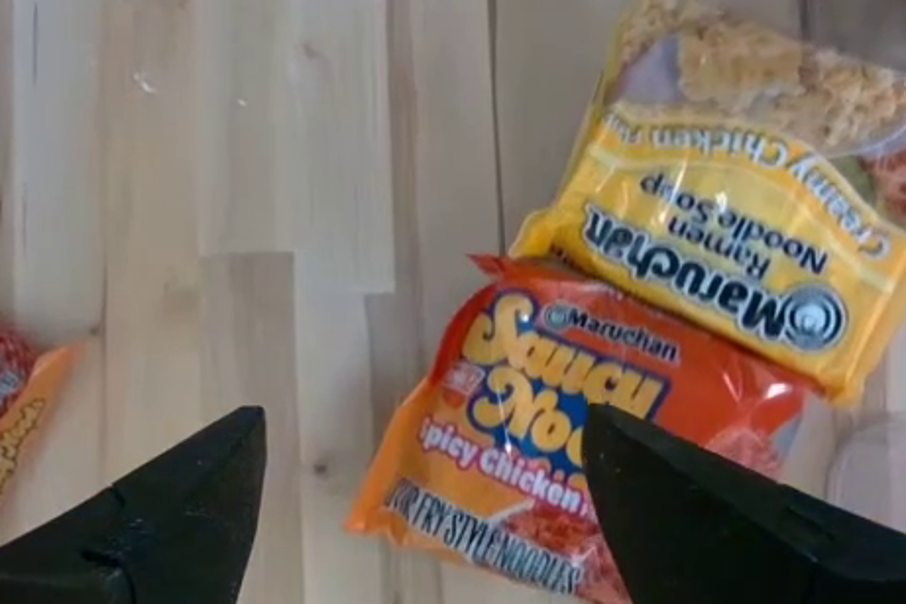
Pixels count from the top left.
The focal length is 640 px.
Lateral offset, tool tip to the yellow packet at (x=757, y=258)?
A. 12cm right
B. 12cm left
=> A
Along the approach vector, what's the offset from the TCP to the yellow packet at (x=757, y=258)?
A. 18cm
B. 12cm
=> B
